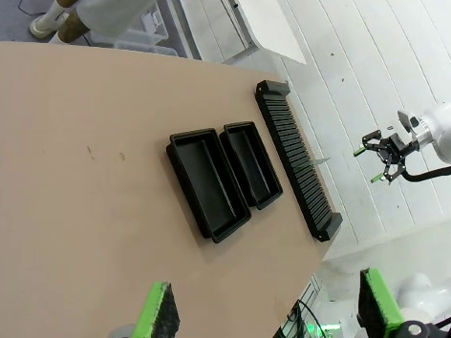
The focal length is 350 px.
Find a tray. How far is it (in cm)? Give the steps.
Position in the image: (196, 155)
Endpoints: (187, 132), (230, 233)
Size in pixels = √((230 - 187)² + (233 - 132)²) = 110 px
True size ≈ 18.9 cm
Depth = focal length × true size / size in pixels = 350 × 18.9 / 110 = 60.1 cm
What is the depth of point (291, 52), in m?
1.488
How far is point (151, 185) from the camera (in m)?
0.500
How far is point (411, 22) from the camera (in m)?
1.852
